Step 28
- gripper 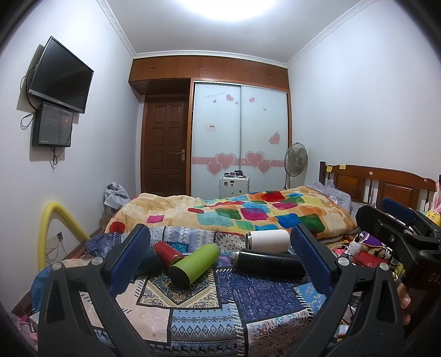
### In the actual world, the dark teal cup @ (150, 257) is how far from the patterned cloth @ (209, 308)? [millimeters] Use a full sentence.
Taking depth into account, the dark teal cup @ (150, 257) and the patterned cloth @ (209, 308) are 202mm apart.

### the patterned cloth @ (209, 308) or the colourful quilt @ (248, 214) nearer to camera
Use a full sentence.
Measured from the camera, the closer of the patterned cloth @ (209, 308) and the colourful quilt @ (248, 214) is the patterned cloth.

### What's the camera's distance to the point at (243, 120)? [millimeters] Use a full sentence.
Seen from the camera, the point at (243, 120) lies at a depth of 2366mm.

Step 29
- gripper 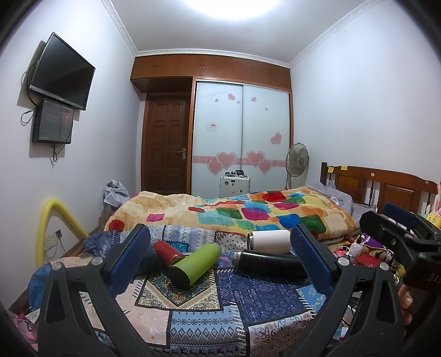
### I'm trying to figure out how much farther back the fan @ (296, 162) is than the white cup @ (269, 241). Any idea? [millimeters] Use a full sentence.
The depth of the fan @ (296, 162) exceeds that of the white cup @ (269, 241) by 1467mm.

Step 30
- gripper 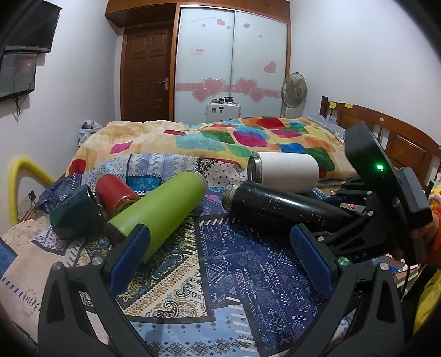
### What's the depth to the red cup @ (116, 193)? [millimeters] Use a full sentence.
The depth at the red cup @ (116, 193) is 216mm.

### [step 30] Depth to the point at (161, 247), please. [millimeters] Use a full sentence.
The point at (161, 247) appears at a camera distance of 204mm.

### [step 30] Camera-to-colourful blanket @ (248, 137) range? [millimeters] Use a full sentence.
The picture puts the colourful blanket @ (248, 137) at a depth of 802mm.

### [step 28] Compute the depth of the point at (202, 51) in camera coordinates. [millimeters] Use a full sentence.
The camera sees the point at (202, 51) at a depth of 2090mm.

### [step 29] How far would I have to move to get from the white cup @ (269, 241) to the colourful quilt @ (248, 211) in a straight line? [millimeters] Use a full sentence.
The actual distance between the white cup @ (269, 241) and the colourful quilt @ (248, 211) is close to 542mm.

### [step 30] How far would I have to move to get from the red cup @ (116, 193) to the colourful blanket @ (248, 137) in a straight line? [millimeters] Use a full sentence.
The straight-line distance between the red cup @ (116, 193) and the colourful blanket @ (248, 137) is 688mm.

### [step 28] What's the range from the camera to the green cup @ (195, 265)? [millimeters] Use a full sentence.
The range from the camera to the green cup @ (195, 265) is 373mm.

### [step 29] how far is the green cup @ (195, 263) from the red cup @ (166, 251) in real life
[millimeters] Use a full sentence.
The Euclidean distance from the red cup @ (166, 251) to the green cup @ (195, 263) measures 99mm.

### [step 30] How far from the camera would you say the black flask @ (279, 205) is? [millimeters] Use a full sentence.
Looking through the camera, the black flask @ (279, 205) is about 211mm away.

